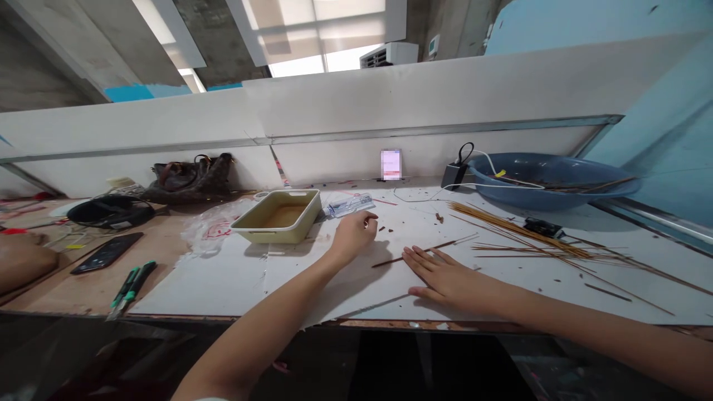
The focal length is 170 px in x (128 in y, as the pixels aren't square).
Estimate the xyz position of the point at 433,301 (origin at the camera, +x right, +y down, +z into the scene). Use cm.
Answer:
(13.9, 23.1, 29.6)

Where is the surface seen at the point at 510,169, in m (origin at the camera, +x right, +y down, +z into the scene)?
(0.644, -0.165, 0.701)

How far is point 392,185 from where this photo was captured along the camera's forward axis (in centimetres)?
78.8

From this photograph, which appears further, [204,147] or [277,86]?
[204,147]

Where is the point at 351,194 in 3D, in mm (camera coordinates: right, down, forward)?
(-6, -36, 734)

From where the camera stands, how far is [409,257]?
39.4 cm

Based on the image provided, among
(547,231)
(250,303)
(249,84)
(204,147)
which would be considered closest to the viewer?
(250,303)

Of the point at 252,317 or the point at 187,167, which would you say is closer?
the point at 252,317

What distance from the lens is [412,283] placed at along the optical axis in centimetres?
35.4

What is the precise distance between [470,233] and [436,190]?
0.30m

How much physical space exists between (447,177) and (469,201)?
0.15 meters

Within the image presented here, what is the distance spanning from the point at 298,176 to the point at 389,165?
433 mm

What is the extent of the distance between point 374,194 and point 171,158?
1.03 meters

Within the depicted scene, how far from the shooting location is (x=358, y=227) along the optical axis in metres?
0.36

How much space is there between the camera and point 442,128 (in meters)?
0.64

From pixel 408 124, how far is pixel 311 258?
67.6 centimetres

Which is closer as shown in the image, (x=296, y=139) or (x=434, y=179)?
(x=296, y=139)

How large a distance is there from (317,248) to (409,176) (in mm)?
612

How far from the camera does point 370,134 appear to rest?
0.66 meters

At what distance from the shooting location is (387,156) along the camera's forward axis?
75.0 centimetres

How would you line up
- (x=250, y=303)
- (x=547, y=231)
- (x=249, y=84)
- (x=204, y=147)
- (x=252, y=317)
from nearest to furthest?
1. (x=252, y=317)
2. (x=250, y=303)
3. (x=547, y=231)
4. (x=249, y=84)
5. (x=204, y=147)

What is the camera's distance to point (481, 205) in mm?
598

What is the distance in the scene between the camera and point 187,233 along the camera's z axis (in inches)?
20.63
